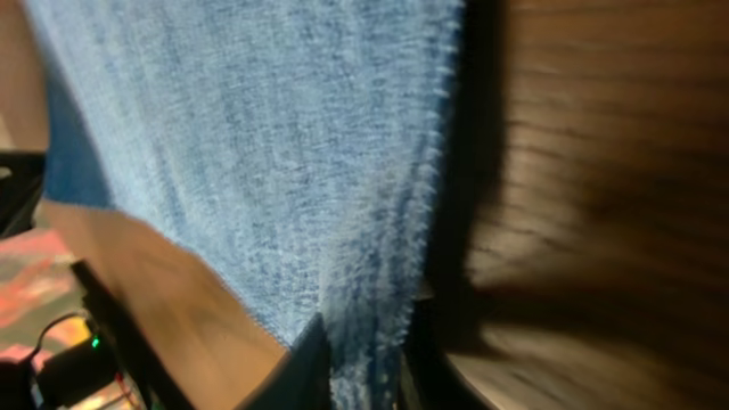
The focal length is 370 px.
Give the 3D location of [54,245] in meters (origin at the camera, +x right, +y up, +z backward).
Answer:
(-0.911, -0.125, -1.085)

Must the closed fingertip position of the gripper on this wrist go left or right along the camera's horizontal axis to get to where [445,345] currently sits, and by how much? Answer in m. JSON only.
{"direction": "right", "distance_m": 0.020}

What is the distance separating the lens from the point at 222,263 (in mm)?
156

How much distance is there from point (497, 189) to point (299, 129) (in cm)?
5.1

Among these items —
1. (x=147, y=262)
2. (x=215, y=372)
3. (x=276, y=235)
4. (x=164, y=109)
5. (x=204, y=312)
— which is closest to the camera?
(x=276, y=235)

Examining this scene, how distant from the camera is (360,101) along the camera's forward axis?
0.247 ft

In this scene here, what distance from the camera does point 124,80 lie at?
16.3cm

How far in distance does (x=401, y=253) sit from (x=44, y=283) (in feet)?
4.680

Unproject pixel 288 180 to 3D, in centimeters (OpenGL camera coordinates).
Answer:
(-2.0, 0.6, -10.2)

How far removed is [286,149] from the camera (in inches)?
3.88

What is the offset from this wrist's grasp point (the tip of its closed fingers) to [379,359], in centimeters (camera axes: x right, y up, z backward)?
(0.4, 0.2, 1.8)

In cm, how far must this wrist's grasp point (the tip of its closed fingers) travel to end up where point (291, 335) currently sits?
4.9

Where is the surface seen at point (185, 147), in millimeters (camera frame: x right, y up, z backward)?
(-68, 22, -143)

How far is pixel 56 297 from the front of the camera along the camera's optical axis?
113.8cm

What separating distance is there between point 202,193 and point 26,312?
1.374 metres

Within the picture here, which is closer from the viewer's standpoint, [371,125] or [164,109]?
[371,125]

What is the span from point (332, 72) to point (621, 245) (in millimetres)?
61

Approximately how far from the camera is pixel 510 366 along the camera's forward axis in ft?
0.247

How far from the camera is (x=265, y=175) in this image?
4.32 inches

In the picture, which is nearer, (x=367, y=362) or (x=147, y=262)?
(x=367, y=362)

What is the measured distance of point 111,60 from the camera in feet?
0.546

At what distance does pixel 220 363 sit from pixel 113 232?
0.563ft

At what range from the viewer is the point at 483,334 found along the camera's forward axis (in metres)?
0.077

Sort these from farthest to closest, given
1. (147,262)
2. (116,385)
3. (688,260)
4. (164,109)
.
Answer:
(116,385) → (147,262) → (164,109) → (688,260)

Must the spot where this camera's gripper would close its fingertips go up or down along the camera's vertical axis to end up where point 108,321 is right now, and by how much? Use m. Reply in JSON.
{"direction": "down", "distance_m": 0.109}

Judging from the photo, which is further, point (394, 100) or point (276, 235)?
point (276, 235)
